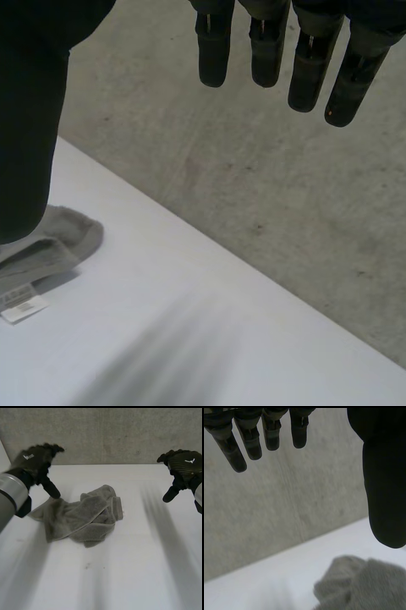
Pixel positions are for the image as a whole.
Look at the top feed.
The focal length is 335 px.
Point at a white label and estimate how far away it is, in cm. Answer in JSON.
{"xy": [20, 301], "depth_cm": 32.9}
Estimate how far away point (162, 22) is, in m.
0.680
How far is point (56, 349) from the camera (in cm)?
30.4
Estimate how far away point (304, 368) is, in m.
0.451
